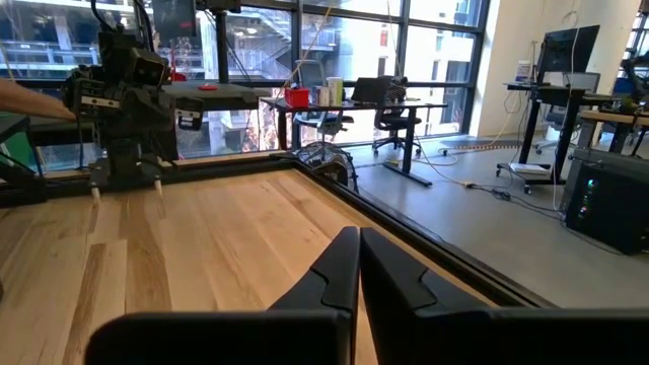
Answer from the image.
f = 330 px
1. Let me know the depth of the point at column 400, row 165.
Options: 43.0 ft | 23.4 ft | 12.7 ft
12.7 ft
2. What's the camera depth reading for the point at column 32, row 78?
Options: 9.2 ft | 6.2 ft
9.2 ft
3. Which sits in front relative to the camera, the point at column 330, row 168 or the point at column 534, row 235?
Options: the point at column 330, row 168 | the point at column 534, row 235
the point at column 330, row 168
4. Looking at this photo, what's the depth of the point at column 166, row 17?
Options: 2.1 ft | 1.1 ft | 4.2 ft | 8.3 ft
4.2 ft
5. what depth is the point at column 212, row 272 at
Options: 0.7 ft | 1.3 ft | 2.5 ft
1.3 ft
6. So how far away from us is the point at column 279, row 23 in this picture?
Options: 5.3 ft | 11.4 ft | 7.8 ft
11.4 ft
